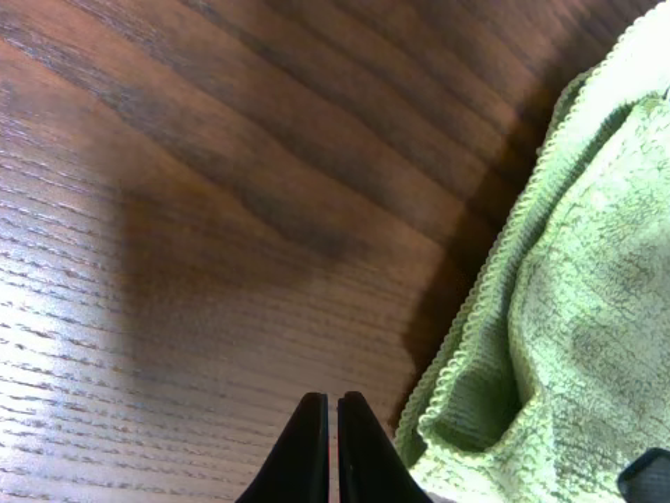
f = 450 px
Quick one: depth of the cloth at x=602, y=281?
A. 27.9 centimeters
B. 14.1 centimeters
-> B
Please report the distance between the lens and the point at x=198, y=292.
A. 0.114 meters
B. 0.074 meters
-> A
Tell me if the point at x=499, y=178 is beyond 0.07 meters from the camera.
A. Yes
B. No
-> A
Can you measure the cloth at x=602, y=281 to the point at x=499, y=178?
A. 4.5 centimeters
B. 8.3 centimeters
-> A
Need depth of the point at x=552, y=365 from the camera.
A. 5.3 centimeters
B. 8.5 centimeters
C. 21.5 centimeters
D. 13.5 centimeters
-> D
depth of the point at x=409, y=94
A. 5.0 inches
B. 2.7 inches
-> A
